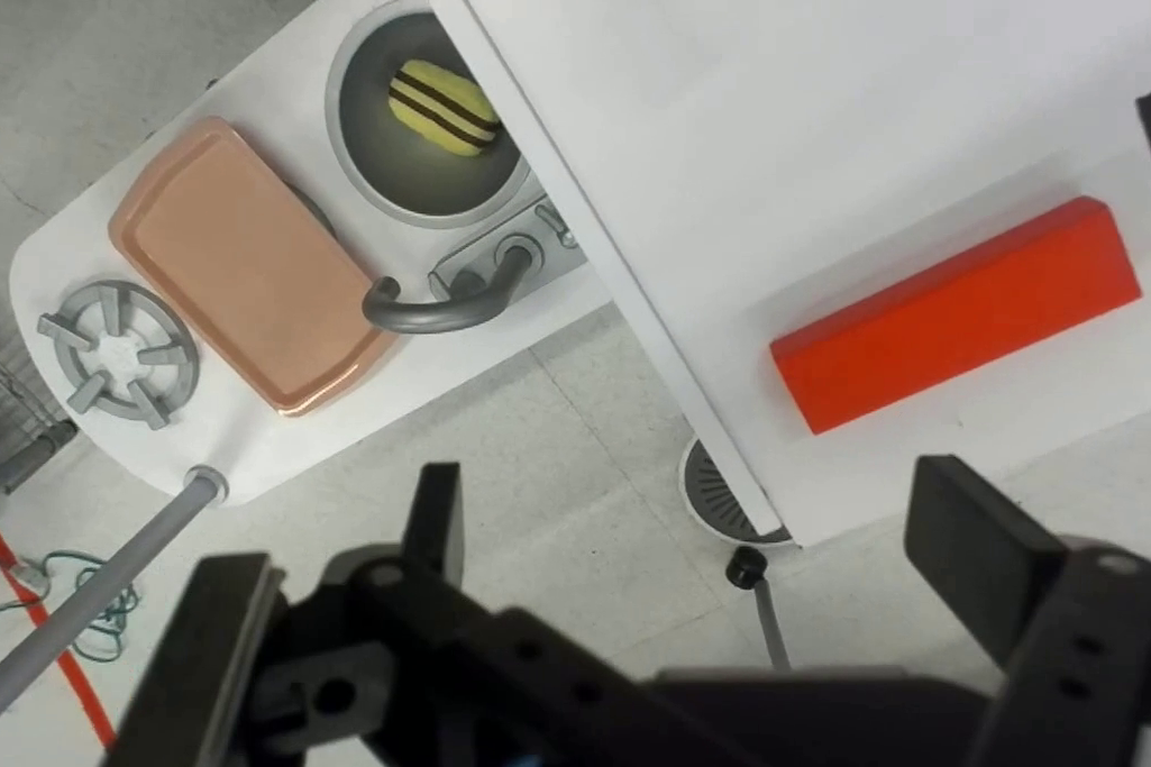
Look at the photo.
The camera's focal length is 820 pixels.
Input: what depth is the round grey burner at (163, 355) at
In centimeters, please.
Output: approx. 71.7 centimeters
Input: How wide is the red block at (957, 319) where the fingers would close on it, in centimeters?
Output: approx. 3.1 centimeters
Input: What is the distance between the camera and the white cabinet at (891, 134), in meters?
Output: approx. 0.224 meters
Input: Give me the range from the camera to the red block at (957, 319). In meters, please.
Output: approx. 0.229 meters
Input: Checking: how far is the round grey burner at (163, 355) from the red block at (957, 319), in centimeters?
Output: approx. 65.9 centimeters
